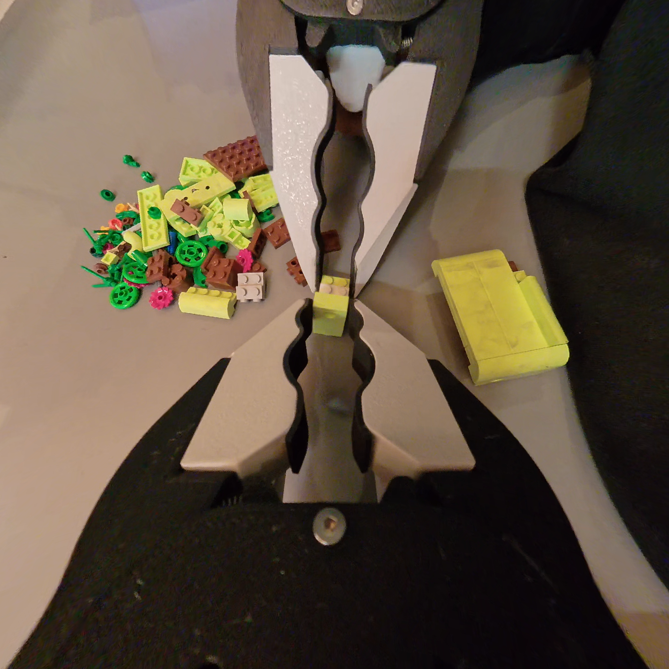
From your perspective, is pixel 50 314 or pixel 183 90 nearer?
pixel 50 314

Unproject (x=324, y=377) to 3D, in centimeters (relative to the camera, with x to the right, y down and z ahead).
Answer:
(-0.6, 2.4, 15.5)

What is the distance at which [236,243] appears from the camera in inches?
7.01

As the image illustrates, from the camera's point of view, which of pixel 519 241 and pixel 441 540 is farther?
pixel 519 241

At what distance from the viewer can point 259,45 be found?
0.111 m

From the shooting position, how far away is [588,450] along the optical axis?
0.131 meters

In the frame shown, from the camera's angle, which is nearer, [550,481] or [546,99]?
[550,481]

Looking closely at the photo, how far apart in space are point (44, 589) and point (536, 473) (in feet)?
0.737

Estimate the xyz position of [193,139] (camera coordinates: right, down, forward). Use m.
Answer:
(-0.109, -0.151, 0.218)

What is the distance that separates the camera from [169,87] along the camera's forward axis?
0.238m

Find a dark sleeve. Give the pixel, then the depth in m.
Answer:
(615,253), 0.130 m

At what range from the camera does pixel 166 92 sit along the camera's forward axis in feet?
0.777

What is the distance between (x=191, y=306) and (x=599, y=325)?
21.0 centimetres

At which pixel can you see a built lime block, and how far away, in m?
(499,318), 0.127 m

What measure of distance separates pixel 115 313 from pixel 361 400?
0.182 meters

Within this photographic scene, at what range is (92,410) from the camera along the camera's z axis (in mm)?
163

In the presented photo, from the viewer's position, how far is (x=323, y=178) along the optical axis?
189 millimetres

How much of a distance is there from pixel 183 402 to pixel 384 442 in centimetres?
5.6

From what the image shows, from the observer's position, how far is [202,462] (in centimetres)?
6.4
